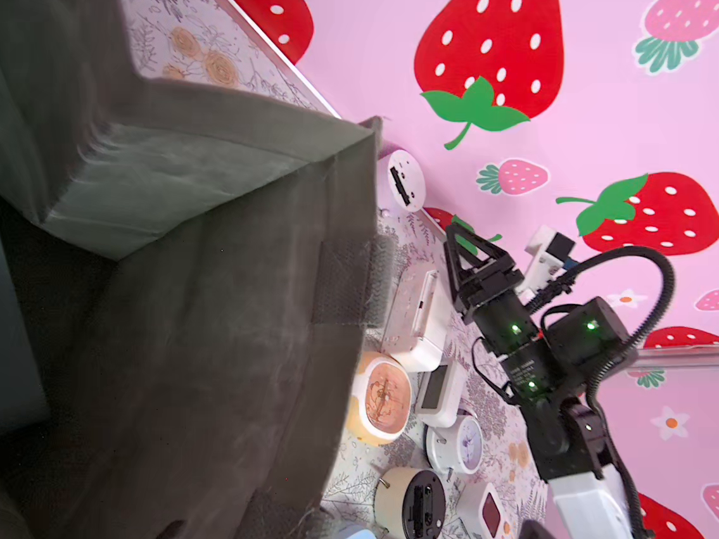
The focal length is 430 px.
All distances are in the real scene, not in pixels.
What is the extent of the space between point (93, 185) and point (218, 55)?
13.24 inches

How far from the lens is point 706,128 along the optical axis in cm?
47.5

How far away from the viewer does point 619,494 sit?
14.96 inches

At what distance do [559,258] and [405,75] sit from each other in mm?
263

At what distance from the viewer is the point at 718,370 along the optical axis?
79.2cm

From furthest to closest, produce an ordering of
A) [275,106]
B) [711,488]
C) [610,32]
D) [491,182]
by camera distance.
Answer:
1. [711,488]
2. [491,182]
3. [610,32]
4. [275,106]

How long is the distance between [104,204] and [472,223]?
57.6 centimetres

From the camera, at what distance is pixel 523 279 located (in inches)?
17.12

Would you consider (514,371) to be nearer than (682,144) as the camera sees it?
Yes

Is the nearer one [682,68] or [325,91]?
[682,68]

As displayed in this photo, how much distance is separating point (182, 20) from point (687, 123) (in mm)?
547

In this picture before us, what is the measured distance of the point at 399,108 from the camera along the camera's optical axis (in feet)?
1.81

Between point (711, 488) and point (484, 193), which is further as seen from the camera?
point (711, 488)

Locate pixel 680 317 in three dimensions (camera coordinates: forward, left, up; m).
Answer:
(0.749, -0.570, -0.082)

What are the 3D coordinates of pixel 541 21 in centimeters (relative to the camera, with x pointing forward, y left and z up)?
(42.5, -17.6, 22.3)

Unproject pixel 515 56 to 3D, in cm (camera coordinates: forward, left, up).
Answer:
(46.1, -16.5, 20.8)

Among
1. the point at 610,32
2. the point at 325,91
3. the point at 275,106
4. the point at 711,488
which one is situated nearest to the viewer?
the point at 275,106

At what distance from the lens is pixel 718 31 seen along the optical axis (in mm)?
400

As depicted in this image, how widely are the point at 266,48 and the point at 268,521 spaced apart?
48.5cm

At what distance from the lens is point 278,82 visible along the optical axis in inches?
20.03

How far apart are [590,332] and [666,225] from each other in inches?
12.51

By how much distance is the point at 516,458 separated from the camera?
74.2cm

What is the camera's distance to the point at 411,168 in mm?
604
